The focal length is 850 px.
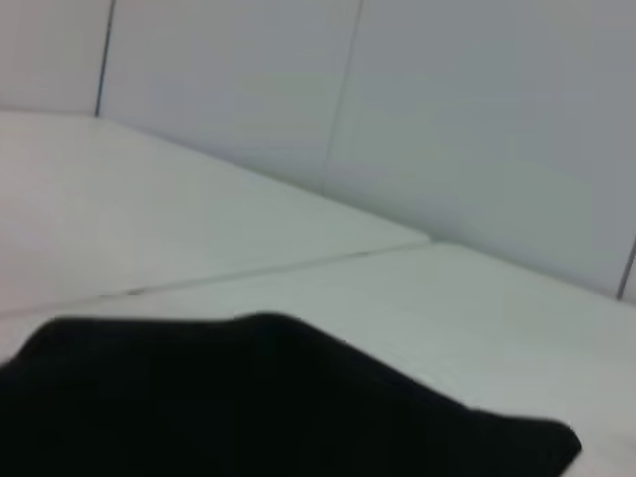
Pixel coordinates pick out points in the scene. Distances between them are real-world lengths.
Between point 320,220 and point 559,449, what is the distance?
0.490 m

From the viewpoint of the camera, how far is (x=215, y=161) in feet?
3.622

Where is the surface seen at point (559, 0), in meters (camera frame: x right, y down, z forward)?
(0.253, -0.250, 0.901)

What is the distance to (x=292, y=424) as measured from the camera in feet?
1.418

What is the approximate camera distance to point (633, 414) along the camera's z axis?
0.564 m

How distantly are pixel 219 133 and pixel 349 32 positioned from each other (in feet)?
0.752

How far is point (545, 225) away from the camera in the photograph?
925 millimetres

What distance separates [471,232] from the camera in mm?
970

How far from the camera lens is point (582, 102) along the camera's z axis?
896mm

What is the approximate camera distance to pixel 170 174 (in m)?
0.966

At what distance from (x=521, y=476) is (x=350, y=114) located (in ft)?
2.195

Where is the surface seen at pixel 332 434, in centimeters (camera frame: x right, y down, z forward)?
(0.7, 9.9, 43.1)

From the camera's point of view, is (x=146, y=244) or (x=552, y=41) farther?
(x=552, y=41)

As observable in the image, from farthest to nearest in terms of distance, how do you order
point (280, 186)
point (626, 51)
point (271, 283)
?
point (280, 186), point (626, 51), point (271, 283)

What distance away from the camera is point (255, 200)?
94.0cm

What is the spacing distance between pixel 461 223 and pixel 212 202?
0.290m

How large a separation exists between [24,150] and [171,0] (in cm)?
35.3

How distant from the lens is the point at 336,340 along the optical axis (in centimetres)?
52.5

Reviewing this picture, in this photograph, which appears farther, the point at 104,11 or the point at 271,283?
the point at 104,11

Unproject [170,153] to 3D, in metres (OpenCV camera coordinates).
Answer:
(-0.188, -0.109, 1.087)

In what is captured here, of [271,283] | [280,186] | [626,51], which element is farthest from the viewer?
[280,186]

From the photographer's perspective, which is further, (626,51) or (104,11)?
(104,11)

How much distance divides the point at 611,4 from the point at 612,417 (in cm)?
49.0
